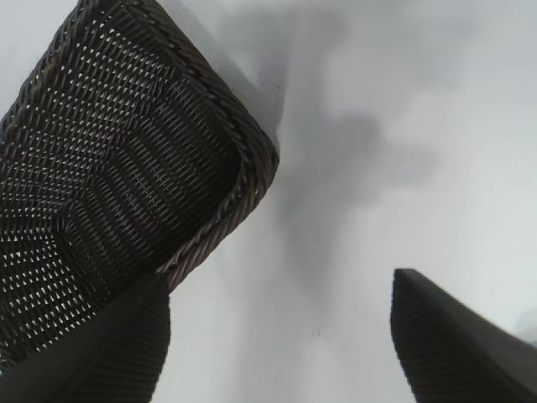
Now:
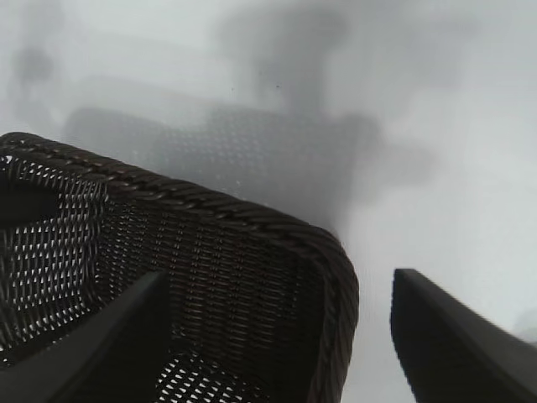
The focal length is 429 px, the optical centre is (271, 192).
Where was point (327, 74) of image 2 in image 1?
[331, 72]
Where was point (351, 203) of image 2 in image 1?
[355, 201]
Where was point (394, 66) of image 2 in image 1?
[398, 65]
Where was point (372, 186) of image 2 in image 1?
[376, 184]
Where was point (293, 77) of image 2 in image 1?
[297, 76]
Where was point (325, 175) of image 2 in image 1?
[329, 173]
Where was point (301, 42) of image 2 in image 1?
[305, 41]
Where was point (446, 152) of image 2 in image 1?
[450, 150]
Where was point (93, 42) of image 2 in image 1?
hidden
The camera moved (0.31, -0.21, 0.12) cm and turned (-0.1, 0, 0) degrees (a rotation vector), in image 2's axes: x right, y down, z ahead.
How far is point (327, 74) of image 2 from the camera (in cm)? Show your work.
Match in image 1: (331, 72)
Lens distortion: small
With the camera's turn undone = (331, 72) rotated by (0.1, 0, 0) degrees = (331, 71)
Disparity in x = 331 - 327 = 4 px, too small to triangulate
Depth: about 32.7 cm
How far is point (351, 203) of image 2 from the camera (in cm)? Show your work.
Match in image 1: (355, 201)
Lens distortion: small
With the camera's turn undone = (355, 201) rotated by (0.1, 0, 0) degrees = (355, 200)
Disparity in x = 355 - 351 = 4 px, too small to triangulate
Depth: about 31.3 cm
